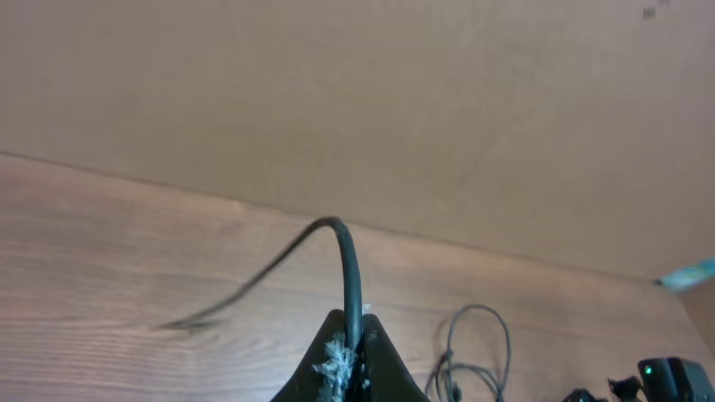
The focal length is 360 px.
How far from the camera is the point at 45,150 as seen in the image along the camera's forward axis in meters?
0.61

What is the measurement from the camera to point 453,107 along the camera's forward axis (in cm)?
53.4

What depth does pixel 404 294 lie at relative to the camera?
693 millimetres

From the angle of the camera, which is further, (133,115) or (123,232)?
(123,232)

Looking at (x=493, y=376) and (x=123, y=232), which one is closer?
(x=123, y=232)

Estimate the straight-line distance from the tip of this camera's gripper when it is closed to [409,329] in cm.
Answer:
59.6

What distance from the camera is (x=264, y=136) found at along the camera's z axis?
58.0cm

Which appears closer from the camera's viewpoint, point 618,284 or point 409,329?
point 409,329

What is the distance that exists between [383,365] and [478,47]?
0.48 m

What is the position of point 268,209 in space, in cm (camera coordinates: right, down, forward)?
(-17.7, 1.5, 71.4)

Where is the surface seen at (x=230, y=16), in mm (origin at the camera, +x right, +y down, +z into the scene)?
(-154, -224, 434)

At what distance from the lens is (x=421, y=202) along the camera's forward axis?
704 mm

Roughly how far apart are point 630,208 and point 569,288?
0.24 meters

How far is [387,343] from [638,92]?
2.000 feet

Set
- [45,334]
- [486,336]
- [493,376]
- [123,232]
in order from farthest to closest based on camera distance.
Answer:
1. [486,336]
2. [493,376]
3. [123,232]
4. [45,334]

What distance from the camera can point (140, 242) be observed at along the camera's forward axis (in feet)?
1.95

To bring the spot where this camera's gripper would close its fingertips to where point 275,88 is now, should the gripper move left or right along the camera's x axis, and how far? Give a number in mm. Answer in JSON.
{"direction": "left", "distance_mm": 117}

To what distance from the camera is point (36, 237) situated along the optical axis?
1.802ft

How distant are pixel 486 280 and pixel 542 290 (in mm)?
146

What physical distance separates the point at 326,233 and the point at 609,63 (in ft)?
1.73

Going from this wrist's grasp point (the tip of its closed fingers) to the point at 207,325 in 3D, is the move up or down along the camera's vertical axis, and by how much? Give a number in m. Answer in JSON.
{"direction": "down", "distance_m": 0.155}

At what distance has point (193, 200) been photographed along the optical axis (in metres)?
0.67

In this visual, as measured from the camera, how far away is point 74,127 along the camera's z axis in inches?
22.50

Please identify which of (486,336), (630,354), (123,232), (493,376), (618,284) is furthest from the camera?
(618,284)

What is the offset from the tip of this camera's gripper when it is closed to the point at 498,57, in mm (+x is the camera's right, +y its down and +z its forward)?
(183, -221, 374)

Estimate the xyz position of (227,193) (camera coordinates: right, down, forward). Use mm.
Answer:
(-249, -15, 687)

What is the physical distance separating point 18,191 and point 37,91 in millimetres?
178
